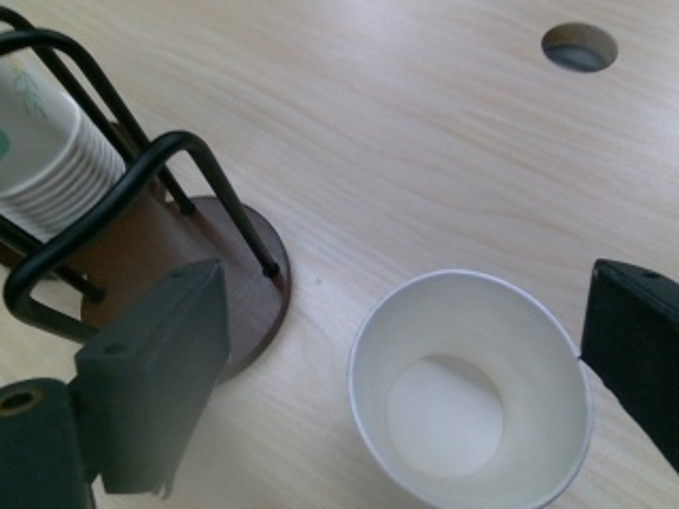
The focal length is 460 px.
Tell me which of the point at <506, 427> and the point at <433, 56> sits nearer to the lens.
a: the point at <433, 56> b: the point at <506, 427>

b

depth check: the point at <298, 450> beyond the point at <325, 104>?
a: No b: Yes

a

Compute the depth of the cup seen at <472, 387> in camera coordinates.
a: 4 inches b: 8 inches

b

Calculate the distance from the point at <298, 450> to the point at <325, 104>.
a: 12 inches b: 8 inches c: 19 inches

b

I want to know how far the point at <501, 196> is from the camera.
a: 10 inches b: 6 inches

a

So is the point at <179, 62> further from the camera than 30 inches, would you say?
a: Yes b: No

b

depth from camera for the point at <618, 372>
a: 3 inches b: 7 inches

a

